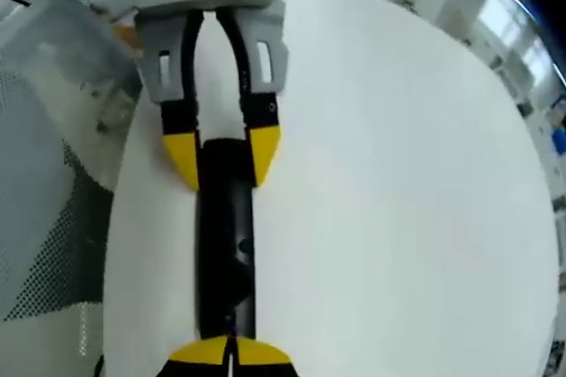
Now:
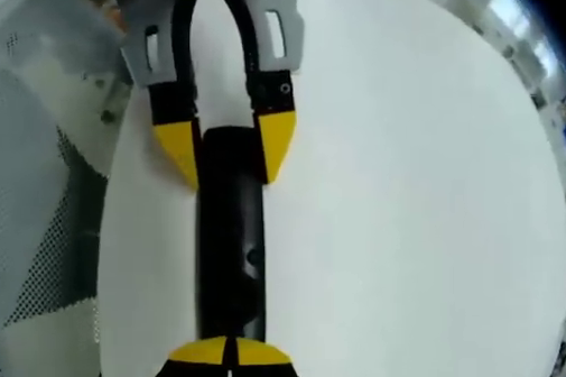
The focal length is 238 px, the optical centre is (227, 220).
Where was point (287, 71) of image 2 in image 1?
[273, 93]
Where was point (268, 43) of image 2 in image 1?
[258, 69]
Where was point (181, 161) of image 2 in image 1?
[184, 167]
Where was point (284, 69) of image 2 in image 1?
[270, 91]
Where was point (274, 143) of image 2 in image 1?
[262, 152]
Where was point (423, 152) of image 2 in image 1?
[399, 160]
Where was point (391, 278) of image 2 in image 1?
[370, 271]
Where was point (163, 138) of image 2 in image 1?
[170, 147]
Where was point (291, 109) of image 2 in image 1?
[277, 124]
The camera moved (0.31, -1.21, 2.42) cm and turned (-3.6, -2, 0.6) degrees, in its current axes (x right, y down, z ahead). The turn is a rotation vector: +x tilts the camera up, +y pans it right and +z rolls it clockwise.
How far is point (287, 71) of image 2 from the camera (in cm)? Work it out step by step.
Same point in image 1: (273, 93)
Lens distortion: too large to triangulate
Depth ~ 10.4 cm
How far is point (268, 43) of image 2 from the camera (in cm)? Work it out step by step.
Same point in image 1: (258, 69)
Lens distortion: too large to triangulate
Depth ~ 9.5 cm
